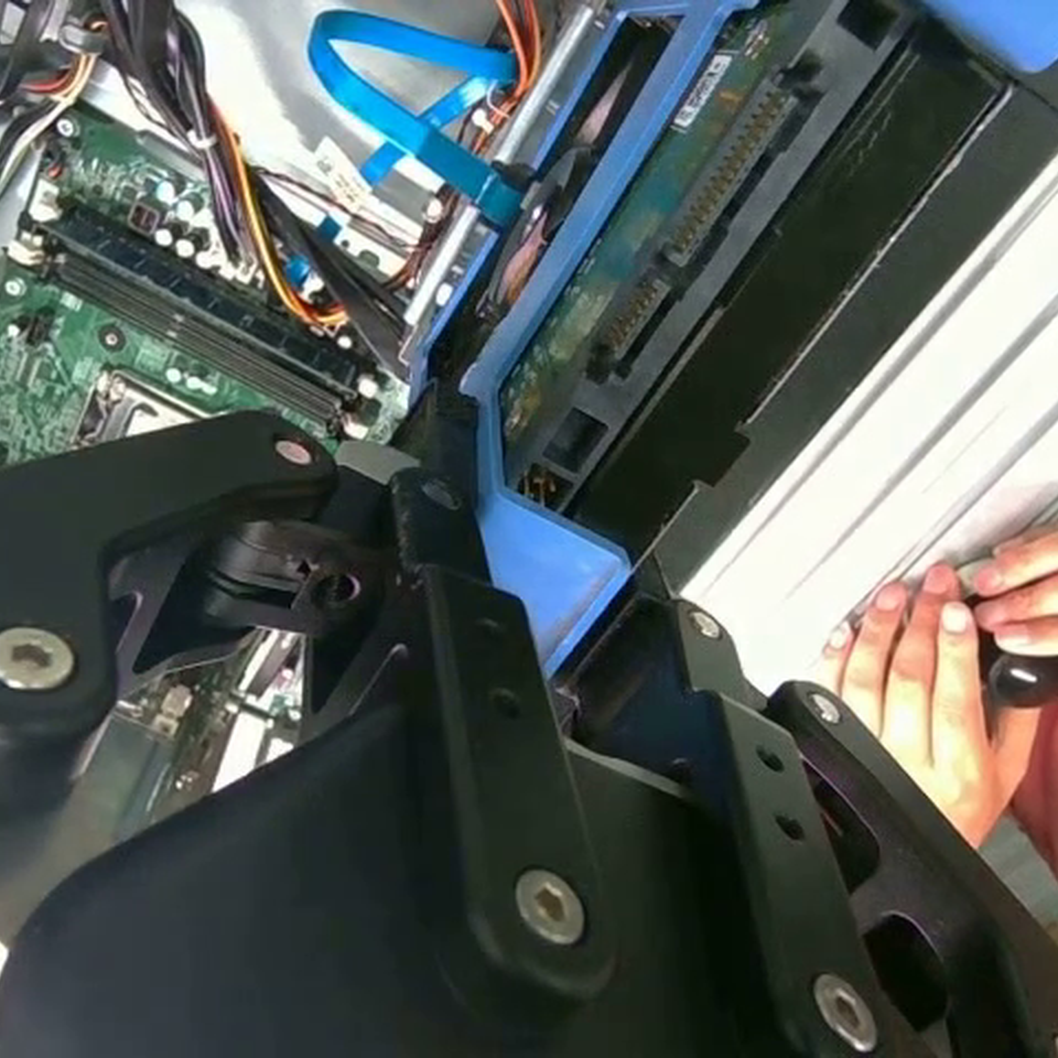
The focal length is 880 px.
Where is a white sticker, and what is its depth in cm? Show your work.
Position in the image: (347, 186)
Endpoints: (319, 146), (363, 207)
Span in the image = √((363 − 319)² + (207 − 146)²) = 75 px
Physical span ≈ 2.6 cm
Distance from the camera = focal length × physical span ÷ span in the image = 880 × 2.6 ÷ 75 = 30.5 cm
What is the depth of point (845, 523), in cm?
43.9
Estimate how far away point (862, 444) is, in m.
0.417
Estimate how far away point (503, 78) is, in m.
0.257
